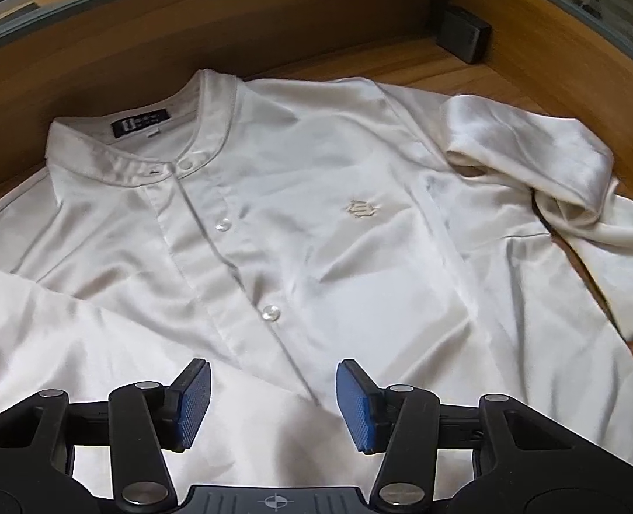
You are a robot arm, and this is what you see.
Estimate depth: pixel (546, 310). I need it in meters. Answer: 0.296
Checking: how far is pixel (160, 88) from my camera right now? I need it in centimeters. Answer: 37.9
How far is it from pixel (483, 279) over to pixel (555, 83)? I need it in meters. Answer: 0.285
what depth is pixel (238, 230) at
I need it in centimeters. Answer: 32.1
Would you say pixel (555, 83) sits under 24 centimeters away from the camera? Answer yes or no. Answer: No.
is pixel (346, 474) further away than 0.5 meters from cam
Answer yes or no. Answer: No.
